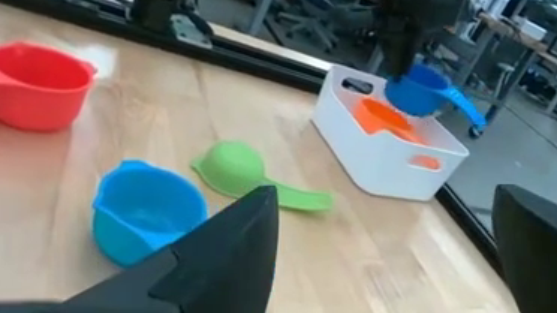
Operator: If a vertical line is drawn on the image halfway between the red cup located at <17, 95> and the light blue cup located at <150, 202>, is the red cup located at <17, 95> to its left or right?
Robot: left
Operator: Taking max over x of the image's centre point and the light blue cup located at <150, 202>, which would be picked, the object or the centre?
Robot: the centre
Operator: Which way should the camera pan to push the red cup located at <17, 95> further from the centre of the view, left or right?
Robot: right
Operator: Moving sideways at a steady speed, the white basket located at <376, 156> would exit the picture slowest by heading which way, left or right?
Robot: left
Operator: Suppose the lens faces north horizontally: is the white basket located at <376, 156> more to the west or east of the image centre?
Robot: east
